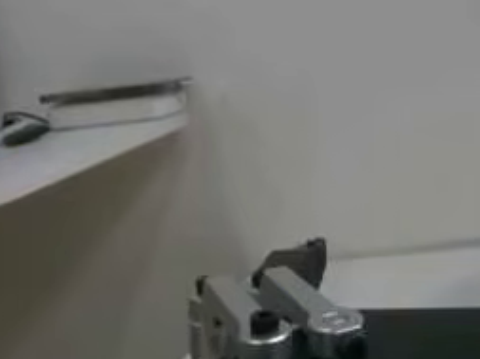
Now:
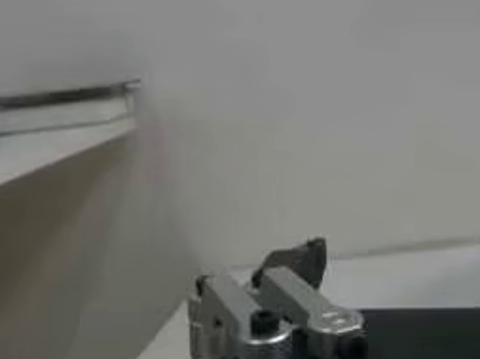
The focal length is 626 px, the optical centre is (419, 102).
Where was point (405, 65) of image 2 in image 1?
[450, 62]
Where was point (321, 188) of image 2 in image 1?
[367, 184]
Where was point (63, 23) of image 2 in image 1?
[119, 22]
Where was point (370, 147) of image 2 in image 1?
[416, 143]
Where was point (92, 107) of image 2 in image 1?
[147, 103]
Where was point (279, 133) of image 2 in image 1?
[326, 130]
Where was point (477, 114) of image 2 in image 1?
out of view
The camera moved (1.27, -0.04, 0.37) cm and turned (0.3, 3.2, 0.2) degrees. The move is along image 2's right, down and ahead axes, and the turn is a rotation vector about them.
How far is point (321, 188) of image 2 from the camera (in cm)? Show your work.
In image 1: (367, 184)
Lens distortion: small
Corrected for the turn = (367, 184) rotated by (-0.3, -3.2, -0.2) degrees = (332, 188)
Disparity in x = 332 - 321 = 11 px
Pixels from centre = 332 - 419 = -87 px
Depth = (focal length * move right - pixels from centre * move ahead) / disparity = (626 * 1.27 - (-87) * 0.37) / 11 = (795.02 - (-32.19)) / 11 = 827.21 / 11 = 75.2 cm
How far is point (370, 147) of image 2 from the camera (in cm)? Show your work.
In image 1: (416, 143)
Lens distortion: small
Corrected for the turn = (416, 143) rotated by (-0.3, -3.2, -0.2) degrees = (381, 146)
Disparity in x = 381 - 370 = 11 px
Pixels from centre = 381 - 419 = -38 px
Depth = (focal length * move right - pixels from centre * move ahead) / disparity = (626 * 1.27 - (-38) * 0.37) / 11 = (795.02 - (-14.06)) / 11 = 809.08 / 11 = 73.6 cm
